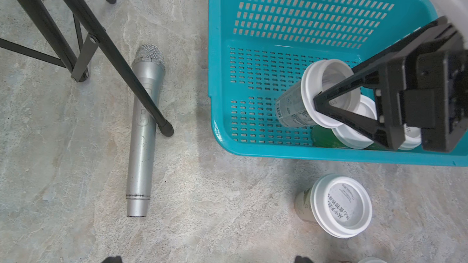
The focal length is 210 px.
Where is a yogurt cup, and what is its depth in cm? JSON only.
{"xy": [335, 205], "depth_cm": 26.0}
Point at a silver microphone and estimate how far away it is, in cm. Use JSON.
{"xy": [148, 66], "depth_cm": 30.3}
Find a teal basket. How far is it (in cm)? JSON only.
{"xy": [288, 18], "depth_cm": 35.1}
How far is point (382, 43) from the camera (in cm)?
38.0
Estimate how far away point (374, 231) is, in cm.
32.6
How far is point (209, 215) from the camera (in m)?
0.300
